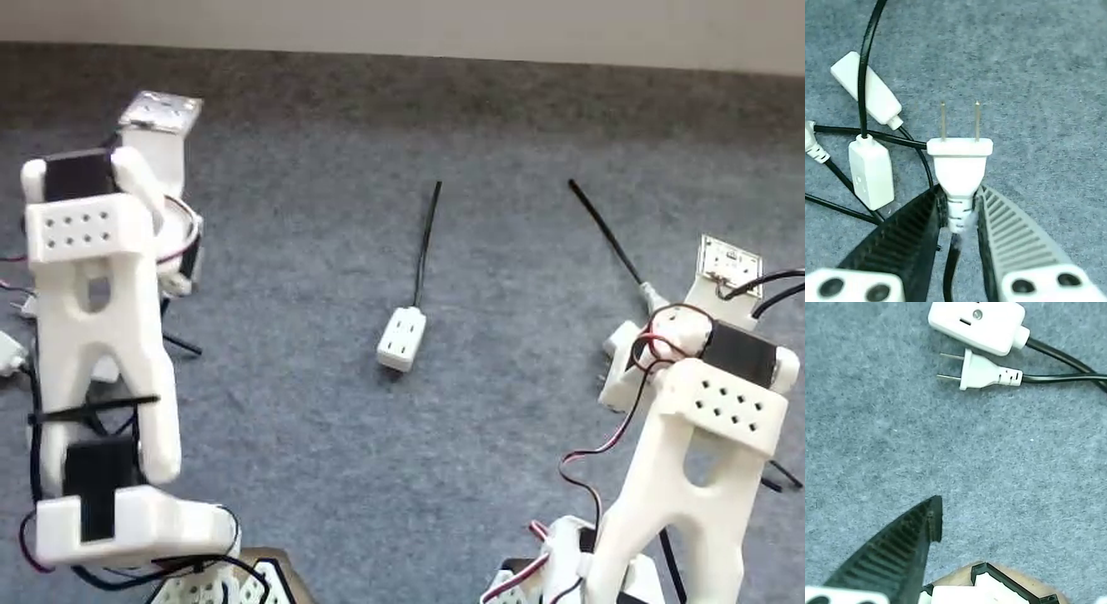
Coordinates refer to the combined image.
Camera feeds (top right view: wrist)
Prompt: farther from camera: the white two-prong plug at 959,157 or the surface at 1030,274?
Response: The white two-prong plug at 959,157 is the more distant one.

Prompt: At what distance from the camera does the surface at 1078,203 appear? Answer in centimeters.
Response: Approximately 22.9 cm.

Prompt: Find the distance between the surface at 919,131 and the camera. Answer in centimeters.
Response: 22.2 cm.

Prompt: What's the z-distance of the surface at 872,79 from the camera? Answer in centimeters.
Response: 18.8 cm from the camera.

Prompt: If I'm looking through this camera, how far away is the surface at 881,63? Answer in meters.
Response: Roughly 0.208 m from the viewpoint.

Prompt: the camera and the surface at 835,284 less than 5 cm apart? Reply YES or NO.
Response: NO

